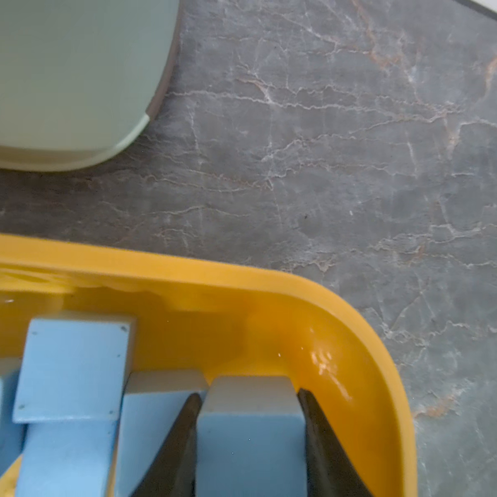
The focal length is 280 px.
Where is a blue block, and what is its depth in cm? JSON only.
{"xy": [249, 443], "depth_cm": 7.4}
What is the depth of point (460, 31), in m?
0.21
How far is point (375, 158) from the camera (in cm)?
17.4
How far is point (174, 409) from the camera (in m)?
0.10
